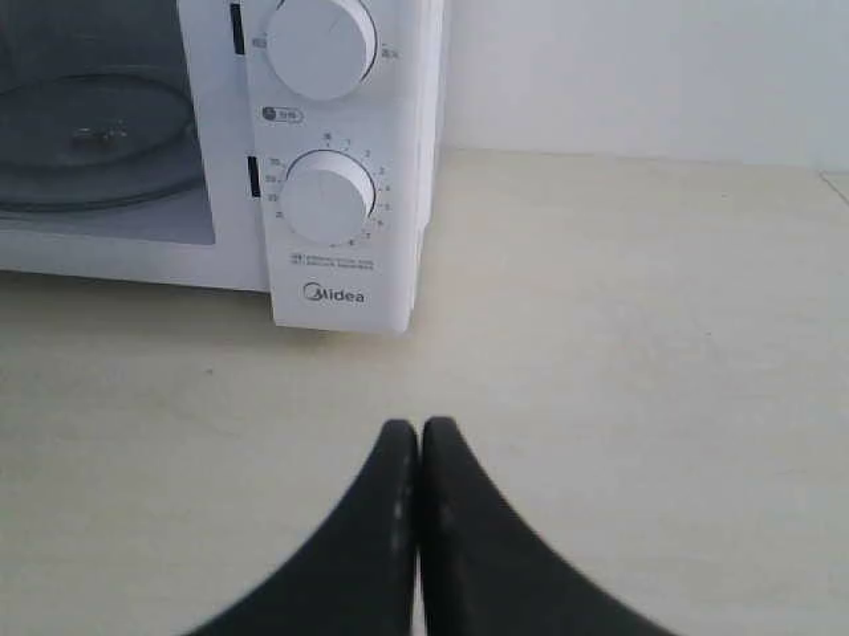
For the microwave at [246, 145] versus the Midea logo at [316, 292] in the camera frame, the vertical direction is up.
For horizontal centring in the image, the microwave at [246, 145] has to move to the right.
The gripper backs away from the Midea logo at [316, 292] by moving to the right.
